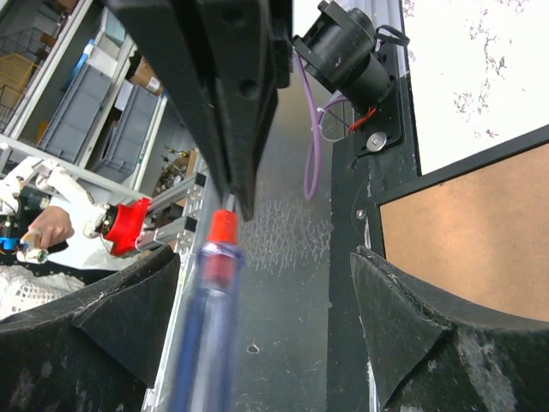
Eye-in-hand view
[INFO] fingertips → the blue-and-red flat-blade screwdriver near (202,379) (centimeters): 6.0
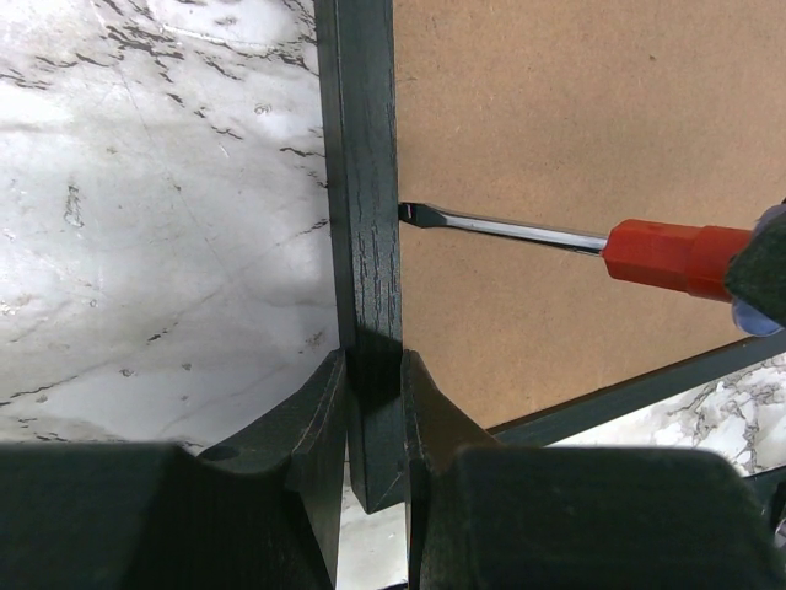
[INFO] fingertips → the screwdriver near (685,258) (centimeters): 9.2
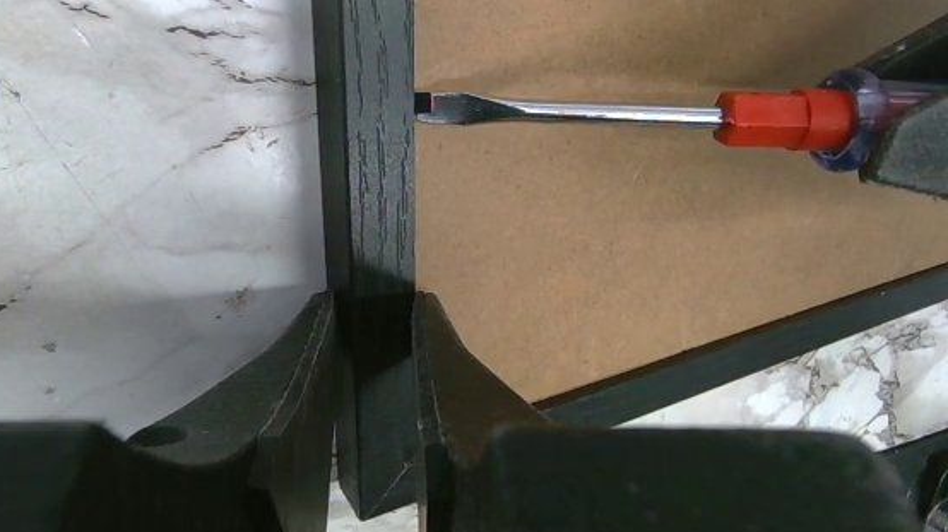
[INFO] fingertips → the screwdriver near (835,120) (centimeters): 9.9
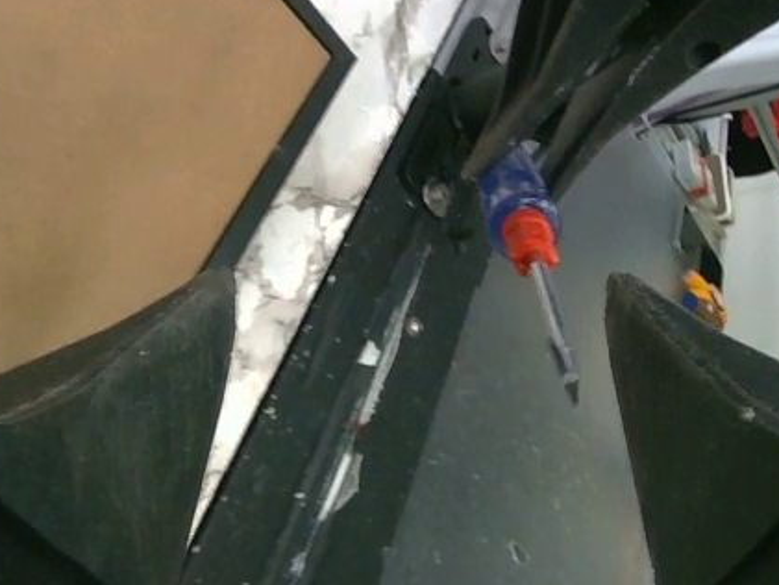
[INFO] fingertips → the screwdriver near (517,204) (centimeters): 6.0
